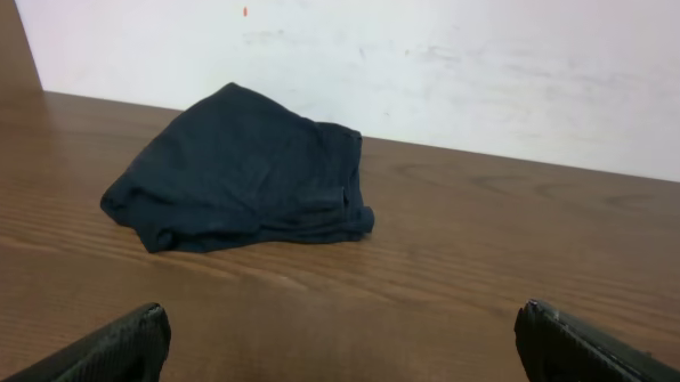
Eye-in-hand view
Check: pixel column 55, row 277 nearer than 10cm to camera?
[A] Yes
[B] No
[B] No
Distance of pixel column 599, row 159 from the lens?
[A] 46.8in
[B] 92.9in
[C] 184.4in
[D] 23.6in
[D] 23.6in
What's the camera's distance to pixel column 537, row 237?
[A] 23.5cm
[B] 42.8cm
[B] 42.8cm
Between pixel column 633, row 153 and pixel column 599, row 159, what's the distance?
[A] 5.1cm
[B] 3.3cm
[A] 5.1cm
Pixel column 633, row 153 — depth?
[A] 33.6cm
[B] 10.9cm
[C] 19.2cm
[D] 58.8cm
[D] 58.8cm
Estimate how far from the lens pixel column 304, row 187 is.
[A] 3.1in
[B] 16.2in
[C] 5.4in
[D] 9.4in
[B] 16.2in
